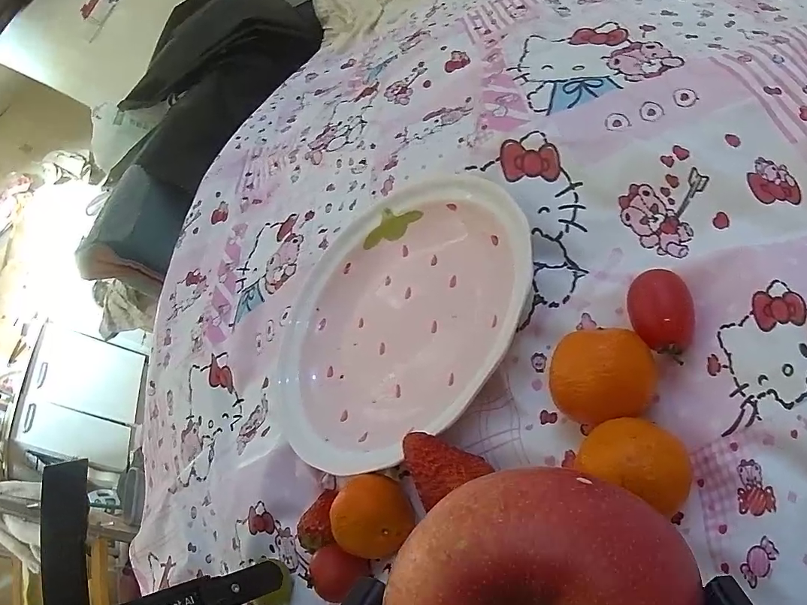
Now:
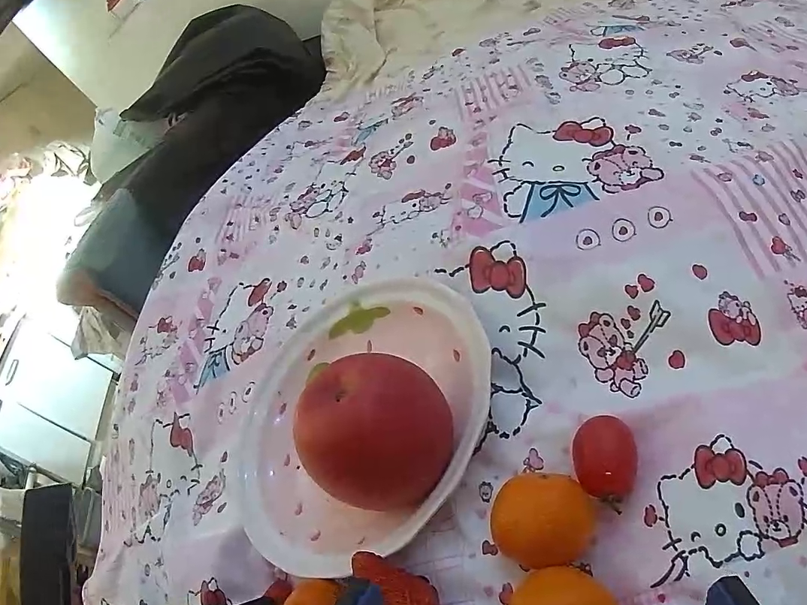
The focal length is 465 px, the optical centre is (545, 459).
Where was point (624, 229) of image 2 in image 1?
[652, 110]
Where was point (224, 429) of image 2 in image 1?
[263, 358]
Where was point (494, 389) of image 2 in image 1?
[538, 266]
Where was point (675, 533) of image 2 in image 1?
[741, 379]
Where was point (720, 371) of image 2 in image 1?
[765, 228]
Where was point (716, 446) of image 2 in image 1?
[772, 291]
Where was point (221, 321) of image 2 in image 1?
[251, 261]
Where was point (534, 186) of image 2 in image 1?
[557, 84]
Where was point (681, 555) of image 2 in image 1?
[749, 400]
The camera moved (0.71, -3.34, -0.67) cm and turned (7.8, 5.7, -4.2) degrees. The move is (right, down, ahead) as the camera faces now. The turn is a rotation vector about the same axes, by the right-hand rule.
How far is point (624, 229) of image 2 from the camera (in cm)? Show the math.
In image 1: (652, 110)
Lens distortion: too large to triangulate
Depth ~ 24.5 cm
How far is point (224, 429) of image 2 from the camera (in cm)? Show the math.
In image 1: (263, 358)
Lens distortion: too large to triangulate
Depth ~ 31.5 cm
